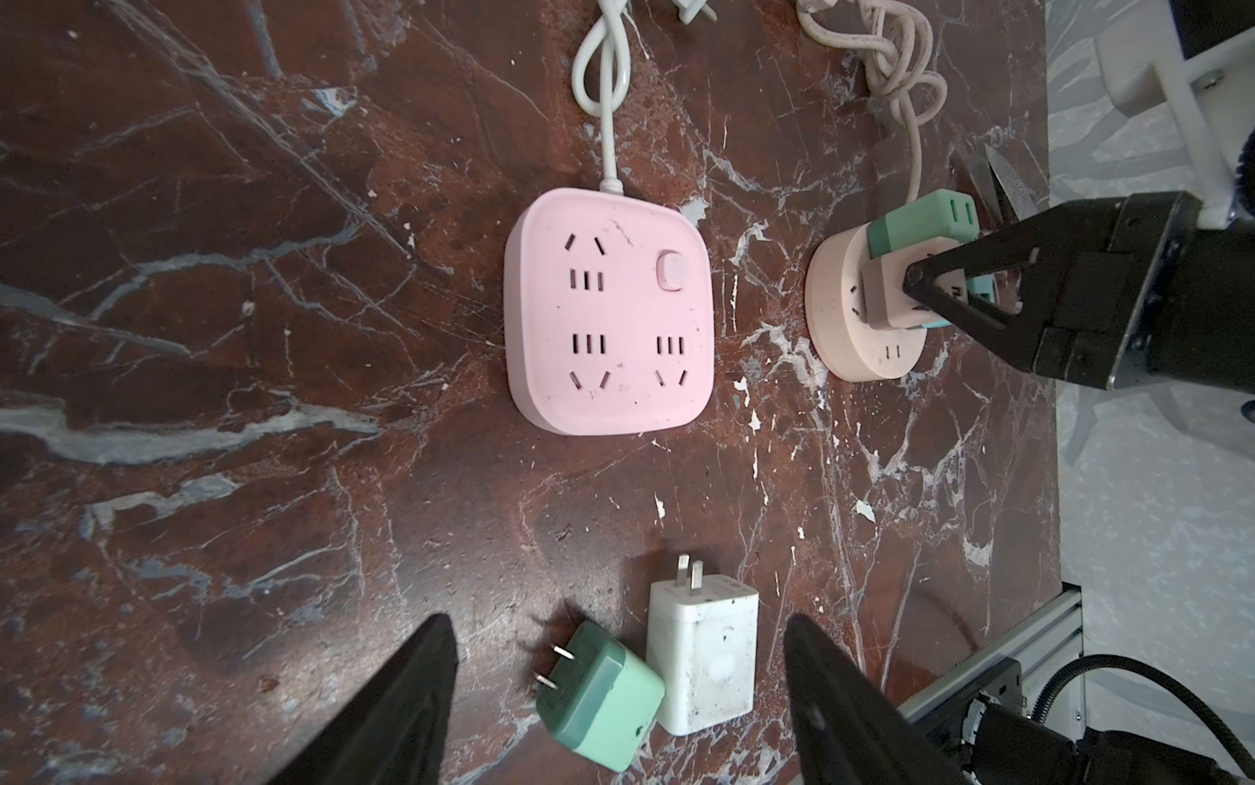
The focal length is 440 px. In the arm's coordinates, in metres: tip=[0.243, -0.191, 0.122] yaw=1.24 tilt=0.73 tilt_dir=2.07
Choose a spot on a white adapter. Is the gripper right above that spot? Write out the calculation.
White adapter: pixel (703, 609)
Where the gripper would land: (483, 529)
Gap right in the picture ~ 0.097 m
Gap up in the picture ~ -0.042 m
Picture right, in the arm's axes = (cos(yaw), sin(yaw)) = (cos(1.24), sin(1.24)) = (0.325, 0.946)
Picture up, in the arm's axes = (-sin(yaw), cos(yaw)) = (-0.946, 0.325)
Move = gap right * picture right + gap up * picture up = 0.097 * (0.325, 0.946) + (-0.042) * (-0.946, 0.325) = (0.071, 0.078) m
Target = tip + move = (0.243, -0.191) + (0.071, 0.078) = (0.314, -0.113) m
Distance to move = sqrt(0.071**2 + 0.078**2) = 0.105 m
Lined up (within 0.02 m)? 0.105 >= 0.02, so no
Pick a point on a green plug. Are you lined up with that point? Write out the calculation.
Green plug: pixel (599, 698)
Where the gripper would land: (483, 529)
Gap right in the picture ~ 0.043 m
Gap up in the picture ~ -0.068 m
Picture right, in the arm's axes = (cos(yaw), sin(yaw)) = (cos(1.24), sin(1.24)) = (0.325, 0.946)
Picture up, in the arm's axes = (-sin(yaw), cos(yaw)) = (-0.946, 0.325)
Move = gap right * picture right + gap up * picture up = 0.043 * (0.325, 0.946) + (-0.068) * (-0.946, 0.325) = (0.078, 0.019) m
Target = tip + move = (0.243, -0.191) + (0.078, 0.019) = (0.321, -0.172) m
Distance to move = sqrt(0.078**2 + 0.019**2) = 0.080 m
Lined up (within 0.02 m)? 0.080 >= 0.02, so no
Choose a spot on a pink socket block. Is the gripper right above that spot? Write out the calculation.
Pink socket block: pixel (608, 263)
Where the gripper would land: (483, 529)
Gap right in the picture ~ 0.043 m
Gap up in the picture ~ 0.107 m
Picture right, in the arm's axes = (cos(yaw), sin(yaw)) = (cos(1.24), sin(1.24)) = (0.325, 0.946)
Picture up, in the arm's axes = (-sin(yaw), cos(yaw)) = (-0.946, 0.325)
Move = gap right * picture right + gap up * picture up = 0.043 * (0.325, 0.946) + 0.107 * (-0.946, 0.325) = (-0.087, 0.075) m
Target = tip + move = (0.243, -0.191) + (-0.087, 0.075) = (0.156, -0.116) m
Distance to move = sqrt((-0.087)**2 + 0.075**2) = 0.115 m
Lined up (within 0.02 m)? 0.115 >= 0.02, so no
